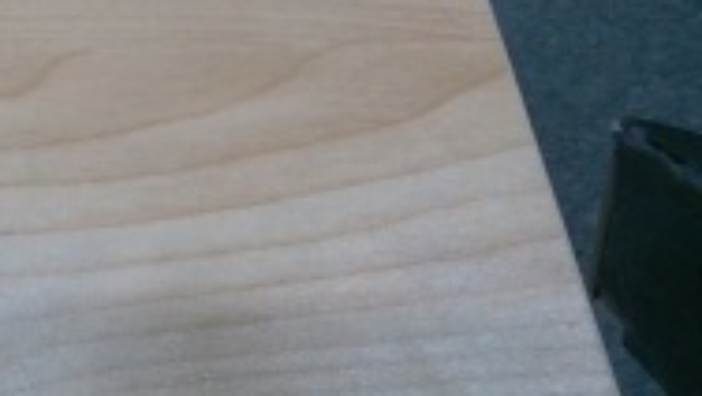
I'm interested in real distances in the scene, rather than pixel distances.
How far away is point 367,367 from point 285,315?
15 millimetres

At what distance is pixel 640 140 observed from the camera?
9.3 cm

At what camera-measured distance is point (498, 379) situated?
13.4cm

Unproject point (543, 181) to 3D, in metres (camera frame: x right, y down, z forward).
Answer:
(0.034, -0.004, 0.158)

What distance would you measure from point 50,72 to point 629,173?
0.12 meters

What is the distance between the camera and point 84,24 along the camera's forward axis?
0.17 m

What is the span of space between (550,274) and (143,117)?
0.264 feet

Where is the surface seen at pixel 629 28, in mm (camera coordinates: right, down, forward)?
(316, -199, 995)

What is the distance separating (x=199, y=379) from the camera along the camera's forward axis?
0.418 ft

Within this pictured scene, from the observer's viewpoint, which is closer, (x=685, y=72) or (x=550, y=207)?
(x=550, y=207)

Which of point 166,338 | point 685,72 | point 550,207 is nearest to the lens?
point 166,338

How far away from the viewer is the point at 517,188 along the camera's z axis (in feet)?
0.52

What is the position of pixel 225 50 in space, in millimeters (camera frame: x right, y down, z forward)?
(-27, -32, 172)

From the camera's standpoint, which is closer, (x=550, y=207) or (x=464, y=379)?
(x=464, y=379)

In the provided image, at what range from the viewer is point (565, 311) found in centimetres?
14.3

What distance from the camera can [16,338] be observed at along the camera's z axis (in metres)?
0.13

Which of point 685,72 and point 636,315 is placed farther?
point 685,72

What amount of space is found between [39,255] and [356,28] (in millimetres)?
85

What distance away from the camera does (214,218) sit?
0.15m

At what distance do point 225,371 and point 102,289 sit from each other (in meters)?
0.03

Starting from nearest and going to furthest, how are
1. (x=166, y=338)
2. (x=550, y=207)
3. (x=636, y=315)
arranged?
1. (x=636, y=315)
2. (x=166, y=338)
3. (x=550, y=207)

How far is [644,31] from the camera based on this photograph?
0.99 m

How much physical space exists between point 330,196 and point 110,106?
49 mm
